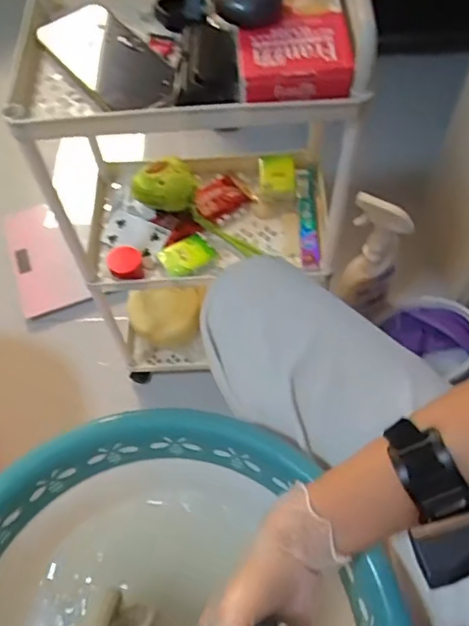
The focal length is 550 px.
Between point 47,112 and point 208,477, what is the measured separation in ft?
1.20

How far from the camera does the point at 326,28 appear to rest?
46.2 centimetres

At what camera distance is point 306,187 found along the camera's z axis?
74.2 centimetres

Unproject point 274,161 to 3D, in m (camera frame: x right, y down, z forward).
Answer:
(0.054, -0.204, 0.743)

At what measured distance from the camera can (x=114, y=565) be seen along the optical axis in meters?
0.51

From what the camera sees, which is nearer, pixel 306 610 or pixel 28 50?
pixel 306 610

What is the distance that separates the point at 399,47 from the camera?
1.27 meters

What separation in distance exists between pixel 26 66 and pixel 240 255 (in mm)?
320

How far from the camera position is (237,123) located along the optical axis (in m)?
0.47

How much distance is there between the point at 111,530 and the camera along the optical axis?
0.53 meters

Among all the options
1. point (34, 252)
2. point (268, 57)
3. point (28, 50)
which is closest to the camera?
point (268, 57)

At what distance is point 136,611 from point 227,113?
43.2cm

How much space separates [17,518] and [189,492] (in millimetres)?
157

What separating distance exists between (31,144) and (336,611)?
0.49 m

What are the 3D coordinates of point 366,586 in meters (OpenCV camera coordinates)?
(0.102, 0.212, 0.428)

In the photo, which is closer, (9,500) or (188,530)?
(9,500)

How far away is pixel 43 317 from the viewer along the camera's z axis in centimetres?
97.6

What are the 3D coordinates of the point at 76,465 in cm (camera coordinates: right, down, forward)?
(-14.0, 13.5, 48.2)

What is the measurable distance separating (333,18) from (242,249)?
302 millimetres

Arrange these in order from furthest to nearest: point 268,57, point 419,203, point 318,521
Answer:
point 419,203, point 268,57, point 318,521

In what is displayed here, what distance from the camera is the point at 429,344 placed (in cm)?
92.2

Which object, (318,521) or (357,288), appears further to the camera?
(357,288)

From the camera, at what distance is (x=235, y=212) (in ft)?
2.43
